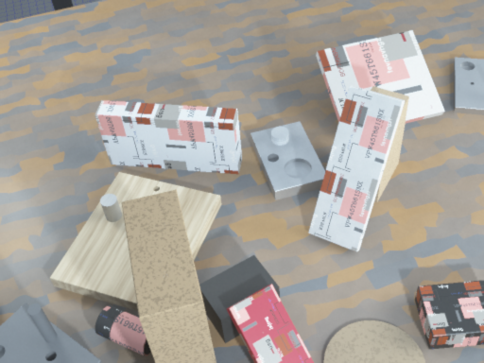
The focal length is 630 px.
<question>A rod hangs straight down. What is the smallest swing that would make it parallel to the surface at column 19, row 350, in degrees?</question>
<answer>around 90°</answer>
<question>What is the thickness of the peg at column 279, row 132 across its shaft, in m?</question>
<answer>around 0.024 metres</answer>
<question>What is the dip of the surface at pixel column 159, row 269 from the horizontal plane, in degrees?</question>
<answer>around 0°</answer>
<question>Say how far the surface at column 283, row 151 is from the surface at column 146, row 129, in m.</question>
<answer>around 0.180 metres</answer>
